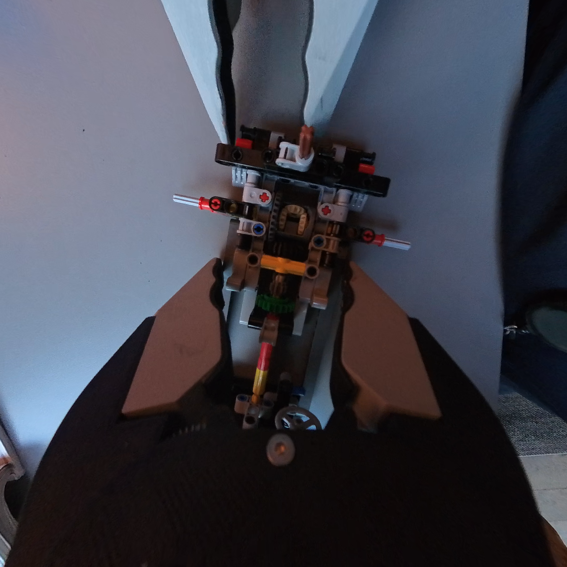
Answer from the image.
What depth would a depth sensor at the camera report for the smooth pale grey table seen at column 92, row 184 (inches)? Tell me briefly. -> Somewhere near 5.8 inches.
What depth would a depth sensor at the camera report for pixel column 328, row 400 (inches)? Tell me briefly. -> Somewhere near 6.7 inches.
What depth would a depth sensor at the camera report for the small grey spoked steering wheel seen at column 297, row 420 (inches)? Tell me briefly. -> Somewhere near 5.0 inches.
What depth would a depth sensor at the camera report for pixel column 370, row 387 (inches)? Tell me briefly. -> Somewhere near 2.6 inches.
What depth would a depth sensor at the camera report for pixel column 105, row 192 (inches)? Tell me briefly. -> Somewhere near 5.8 inches.
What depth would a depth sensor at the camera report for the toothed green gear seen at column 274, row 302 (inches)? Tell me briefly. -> Somewhere near 5.0 inches.
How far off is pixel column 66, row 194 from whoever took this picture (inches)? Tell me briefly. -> 5.8 inches or so.
